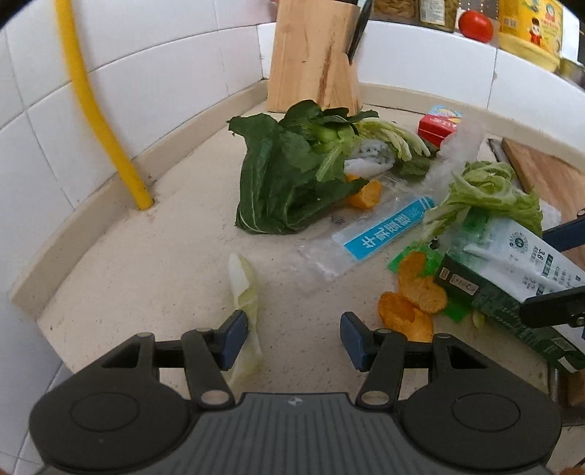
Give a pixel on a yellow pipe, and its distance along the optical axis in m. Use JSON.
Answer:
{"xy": [95, 110], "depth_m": 0.194}

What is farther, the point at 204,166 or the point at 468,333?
the point at 204,166

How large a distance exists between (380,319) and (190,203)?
216mm

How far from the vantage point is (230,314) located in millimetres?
180

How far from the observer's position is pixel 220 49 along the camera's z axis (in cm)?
34.7

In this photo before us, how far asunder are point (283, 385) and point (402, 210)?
0.17 meters

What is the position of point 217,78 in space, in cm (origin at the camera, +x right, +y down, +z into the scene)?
(-12.5, -29.1, 37.0)

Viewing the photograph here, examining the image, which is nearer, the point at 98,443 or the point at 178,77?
the point at 98,443

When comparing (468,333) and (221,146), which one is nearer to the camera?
(468,333)

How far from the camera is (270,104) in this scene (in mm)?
421

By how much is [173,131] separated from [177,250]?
204mm

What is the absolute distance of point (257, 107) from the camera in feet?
1.51

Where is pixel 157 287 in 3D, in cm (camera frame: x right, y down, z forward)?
(-10.9, 2.6, 20.0)

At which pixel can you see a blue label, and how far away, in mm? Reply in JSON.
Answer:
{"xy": [384, 230], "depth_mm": 214}

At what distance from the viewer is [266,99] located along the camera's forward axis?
0.49m

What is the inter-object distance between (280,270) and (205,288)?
58 millimetres

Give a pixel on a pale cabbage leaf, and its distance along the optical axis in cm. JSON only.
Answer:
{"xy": [242, 292], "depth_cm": 17.6}

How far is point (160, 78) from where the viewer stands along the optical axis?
27.2 centimetres

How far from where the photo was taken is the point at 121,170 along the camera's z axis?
23.8cm

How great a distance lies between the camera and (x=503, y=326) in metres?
0.14
